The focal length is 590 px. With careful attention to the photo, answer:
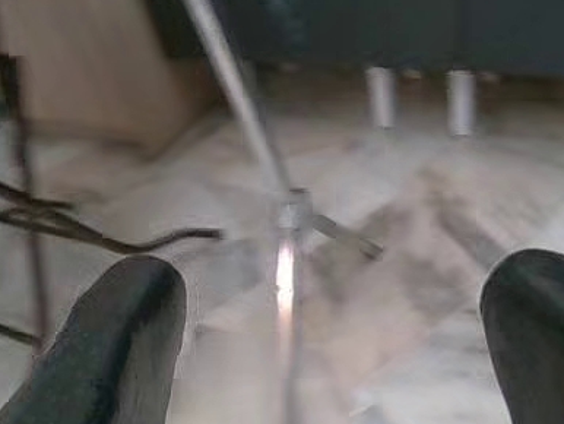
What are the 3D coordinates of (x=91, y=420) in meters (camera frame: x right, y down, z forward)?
(-0.020, 0.022, 0.061)

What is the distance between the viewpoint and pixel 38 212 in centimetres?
84.8

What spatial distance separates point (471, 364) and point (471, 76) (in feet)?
2.048

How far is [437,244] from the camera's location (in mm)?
1086

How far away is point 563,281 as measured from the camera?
87 mm

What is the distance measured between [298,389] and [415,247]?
1.175 feet

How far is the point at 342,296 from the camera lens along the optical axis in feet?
3.405

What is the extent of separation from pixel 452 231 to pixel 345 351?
0.326 metres

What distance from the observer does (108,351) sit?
0.069 meters

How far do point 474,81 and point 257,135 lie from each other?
694mm

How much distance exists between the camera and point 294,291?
0.804 meters

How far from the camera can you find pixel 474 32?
107.1 centimetres

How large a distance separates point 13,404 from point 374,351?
915 mm

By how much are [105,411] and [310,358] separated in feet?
3.013

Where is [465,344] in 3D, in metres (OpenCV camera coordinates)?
(0.293, 0.211, 0.914)

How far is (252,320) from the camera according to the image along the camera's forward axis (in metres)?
1.037

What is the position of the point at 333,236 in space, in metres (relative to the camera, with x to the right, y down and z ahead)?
(0.082, 0.039, 0.920)

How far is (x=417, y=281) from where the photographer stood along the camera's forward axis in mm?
1029
